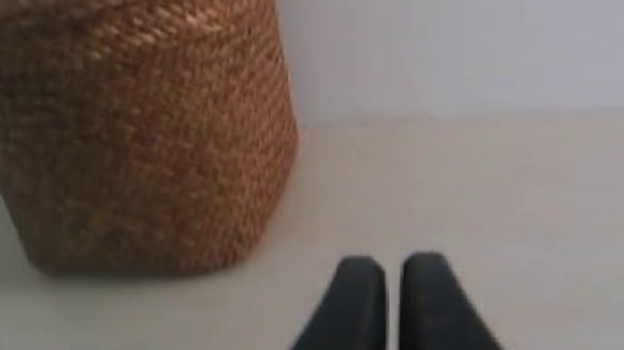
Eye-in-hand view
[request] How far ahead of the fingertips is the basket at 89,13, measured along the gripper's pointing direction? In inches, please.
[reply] 13.7 inches
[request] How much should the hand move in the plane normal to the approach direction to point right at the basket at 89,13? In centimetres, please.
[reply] Left 15.8 centimetres and down 5.4 centimetres
